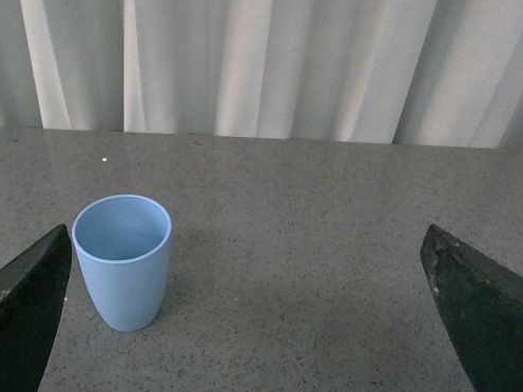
With 91 mm more along my pointing direction, would I still be short of the cup seen at column 122, row 230? True or false? Answer: True
left or right for the cup seen at column 122, row 230 Answer: left
